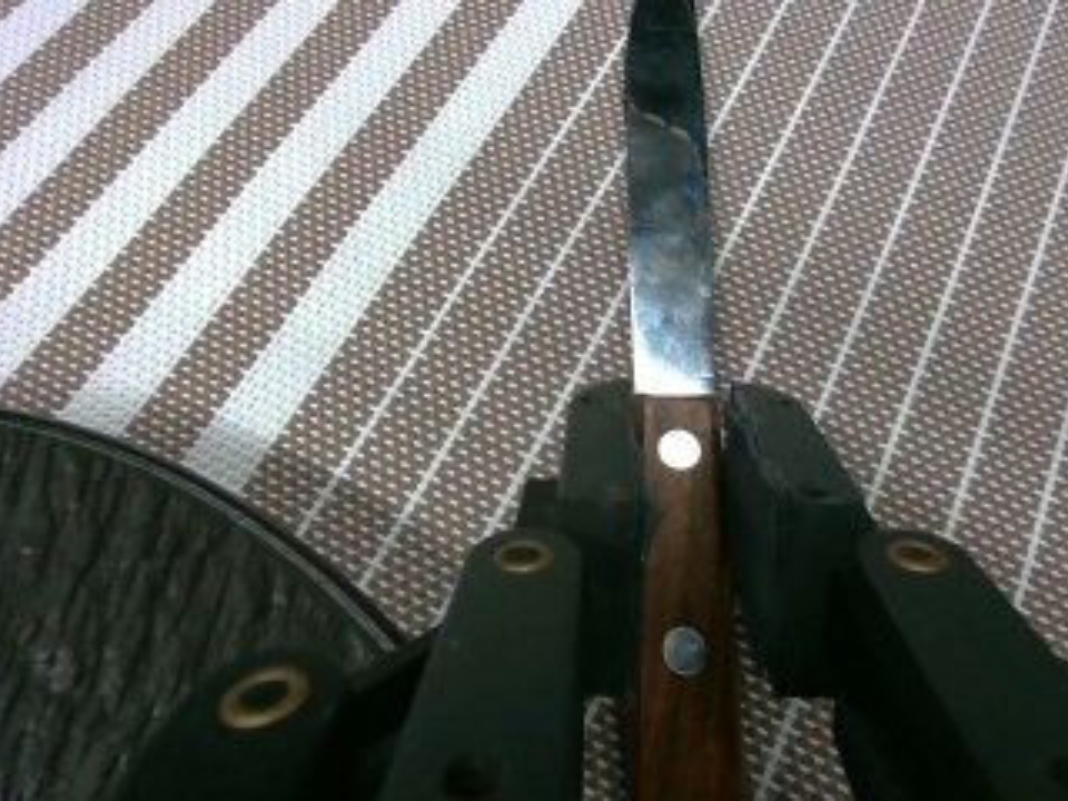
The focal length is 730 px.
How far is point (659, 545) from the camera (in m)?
0.088
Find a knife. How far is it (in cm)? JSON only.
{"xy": [685, 745], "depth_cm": 8.0}
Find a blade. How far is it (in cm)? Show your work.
Pixel: (665, 148)
Edge pixels: (627, 199), (704, 197)
Apparent size = sqrt((704 - 627)**2 + (199 - 197)**2) = 77 px
True size ~ 1.1 cm
Distance = focal length * true size / apparent size = 730 * 1.1 / 77 = 10.4 cm
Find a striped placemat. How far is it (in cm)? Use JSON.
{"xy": [268, 205], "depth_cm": 13.1}
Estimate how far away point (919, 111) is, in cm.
14.4
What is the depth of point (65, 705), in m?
0.085
